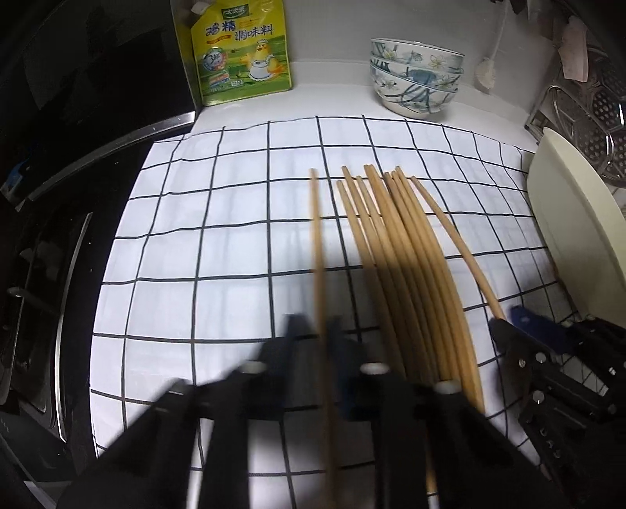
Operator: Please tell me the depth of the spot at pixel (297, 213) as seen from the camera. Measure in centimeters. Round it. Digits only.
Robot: 16
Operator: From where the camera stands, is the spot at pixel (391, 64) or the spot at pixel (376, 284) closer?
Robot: spot at pixel (376, 284)
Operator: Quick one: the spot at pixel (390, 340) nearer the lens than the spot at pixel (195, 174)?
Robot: yes
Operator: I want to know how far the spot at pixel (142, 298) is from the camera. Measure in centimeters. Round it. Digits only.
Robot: 13
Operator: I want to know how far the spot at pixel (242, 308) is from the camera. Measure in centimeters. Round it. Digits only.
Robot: 13
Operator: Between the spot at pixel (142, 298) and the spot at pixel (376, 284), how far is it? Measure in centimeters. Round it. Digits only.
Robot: 15
